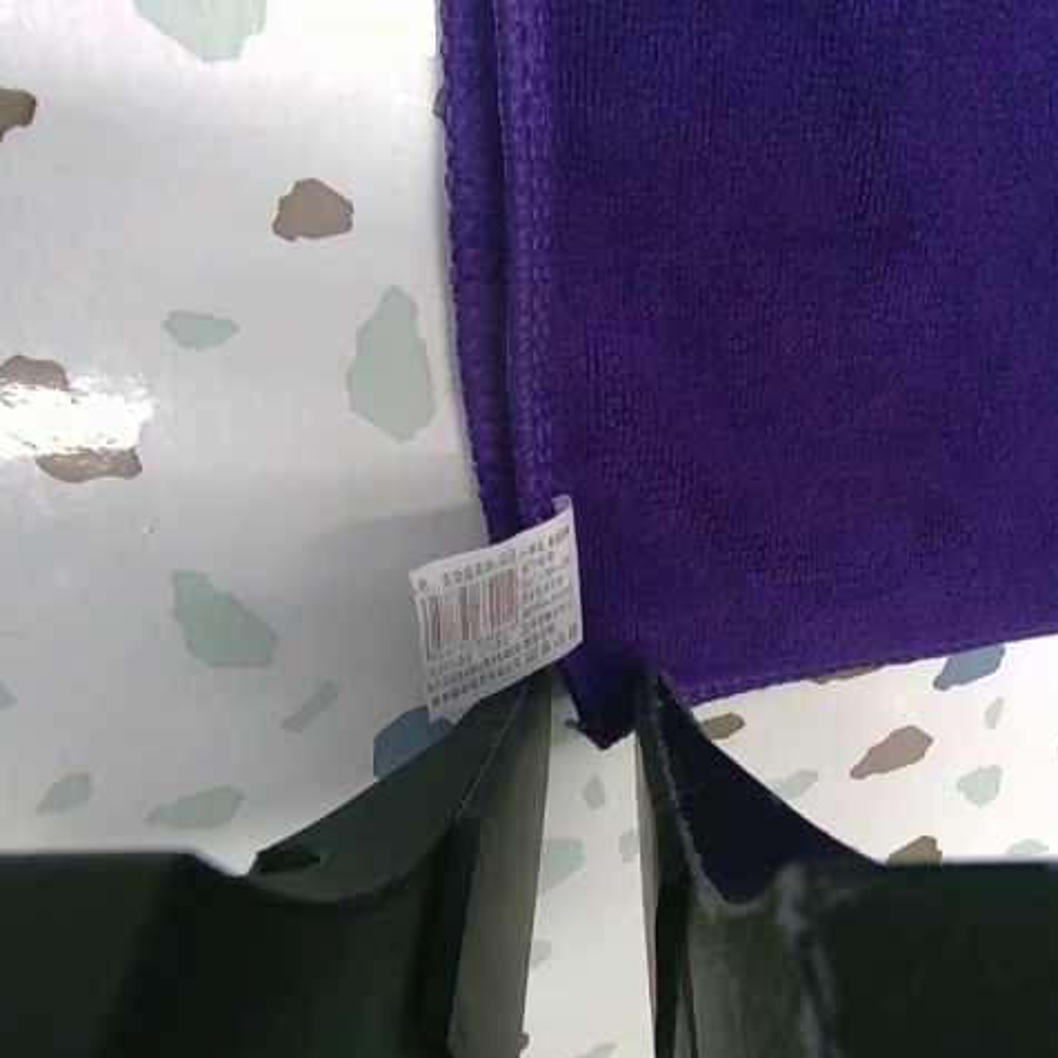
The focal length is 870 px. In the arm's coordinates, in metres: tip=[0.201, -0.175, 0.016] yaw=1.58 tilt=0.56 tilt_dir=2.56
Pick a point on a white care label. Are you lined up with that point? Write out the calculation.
White care label: at (501, 610)
Spot straight below the gripper: (580, 669)
Offset right in the picture ~ -0.016 m
Offset up in the picture ~ 0.020 m
Picture right, in the arm's axes = (cos(yaw), sin(yaw)) = (cos(1.58), sin(1.58)) = (-0.009, 1.000)
Picture up, in the arm's axes = (-sin(yaw), cos(yaw)) = (-1.000, -0.009)
Move = offset right * picture right + offset up * picture up = -0.016 * (-0.009, 1.000) + 0.020 * (-1.000, -0.009) = (-0.020, -0.016) m
Goal = tip + move = (0.201, -0.175) + (-0.020, -0.016) = (0.181, -0.191) m
Distance to move = sqrt((-0.020)**2 + (-0.016)**2) = 0.026 m
Lined up (within 0.02 m)? 0.026 >= 0.02, so no
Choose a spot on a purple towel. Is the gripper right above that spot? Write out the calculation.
Purple towel: at (901, 323)
Spot straight below the gripper: (580, 669)
Offset right in the picture ~ 0.056 m
Offset up in the picture ~ 0.058 m
Picture right, in the arm's axes = (cos(yaw), sin(yaw)) = (cos(1.58), sin(1.58)) = (-0.009, 1.000)
Picture up, in the arm's axes = (-sin(yaw), cos(yaw)) = (-1.000, -0.009)
Move = offset right * picture right + offset up * picture up = 0.056 * (-0.009, 1.000) + 0.058 * (-1.000, -0.009) = (-0.059, 0.055) m
Goal = tip + move = (0.201, -0.175) + (-0.059, 0.055) = (0.142, -0.120) m
Distance to move = sqrt((-0.059)**2 + 0.055**2) = 0.081 m
Lined up (within 0.02 m)? 0.081 >= 0.02, so no
